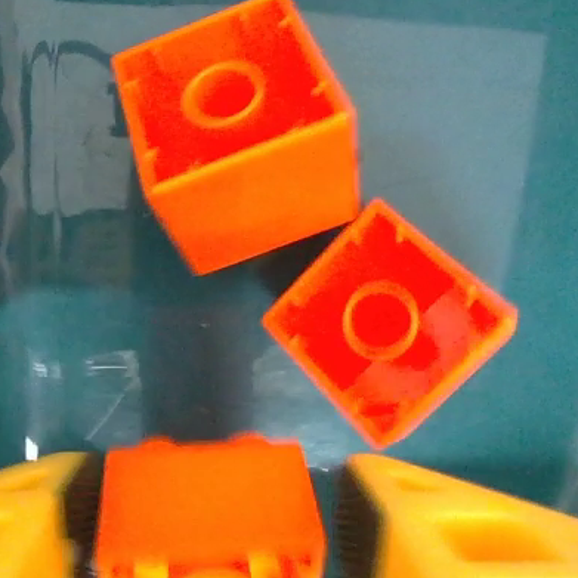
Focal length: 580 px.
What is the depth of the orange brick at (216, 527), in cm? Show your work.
True size ≈ 2.9 cm
Opposite edges: (98, 527), (323, 527)
Size in the image = 323 − 98 = 225 px
Depth = focal length × true size / size in the image = 580 × 2.9 / 225 = 7.5 cm
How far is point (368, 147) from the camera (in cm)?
11.7
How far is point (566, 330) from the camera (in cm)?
12.9
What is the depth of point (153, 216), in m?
0.117
